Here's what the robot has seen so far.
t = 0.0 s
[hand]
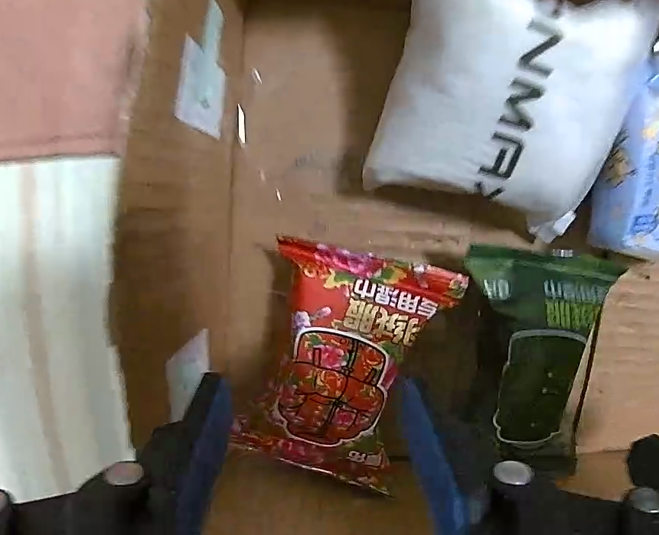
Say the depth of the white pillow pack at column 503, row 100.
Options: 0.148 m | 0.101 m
0.148 m
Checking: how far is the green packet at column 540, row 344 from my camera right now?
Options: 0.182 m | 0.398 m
0.182 m
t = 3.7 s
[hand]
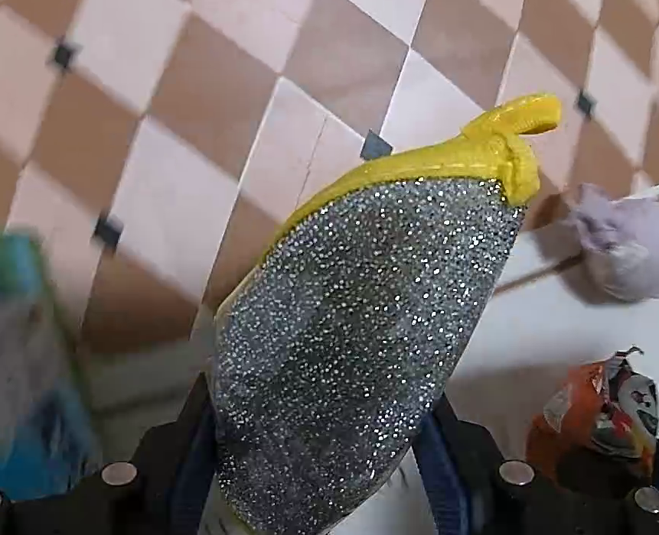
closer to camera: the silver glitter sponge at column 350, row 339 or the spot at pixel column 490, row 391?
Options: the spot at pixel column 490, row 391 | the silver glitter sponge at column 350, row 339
the silver glitter sponge at column 350, row 339
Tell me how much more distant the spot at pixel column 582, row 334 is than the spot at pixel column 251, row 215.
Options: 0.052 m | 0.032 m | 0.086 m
0.032 m
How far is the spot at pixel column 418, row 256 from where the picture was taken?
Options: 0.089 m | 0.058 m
0.089 m
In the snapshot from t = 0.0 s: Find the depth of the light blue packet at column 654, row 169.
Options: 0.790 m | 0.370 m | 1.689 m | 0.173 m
0.173 m
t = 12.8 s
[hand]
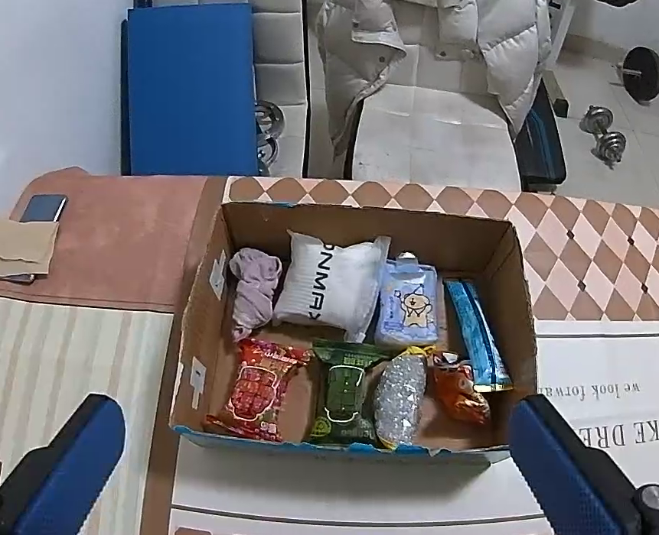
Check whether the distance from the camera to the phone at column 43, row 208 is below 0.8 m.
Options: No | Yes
Yes
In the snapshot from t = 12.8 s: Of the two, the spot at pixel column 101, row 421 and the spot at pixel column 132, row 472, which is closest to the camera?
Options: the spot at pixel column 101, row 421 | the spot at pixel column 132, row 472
the spot at pixel column 101, row 421
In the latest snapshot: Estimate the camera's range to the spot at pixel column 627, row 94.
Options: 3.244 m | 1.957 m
1.957 m
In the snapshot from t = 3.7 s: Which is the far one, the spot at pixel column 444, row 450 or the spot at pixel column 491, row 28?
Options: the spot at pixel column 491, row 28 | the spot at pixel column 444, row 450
the spot at pixel column 491, row 28
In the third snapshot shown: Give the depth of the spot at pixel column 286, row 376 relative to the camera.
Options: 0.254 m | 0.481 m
0.481 m
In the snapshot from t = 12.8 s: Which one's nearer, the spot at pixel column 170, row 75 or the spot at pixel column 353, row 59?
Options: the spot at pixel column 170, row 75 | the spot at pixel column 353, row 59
the spot at pixel column 170, row 75
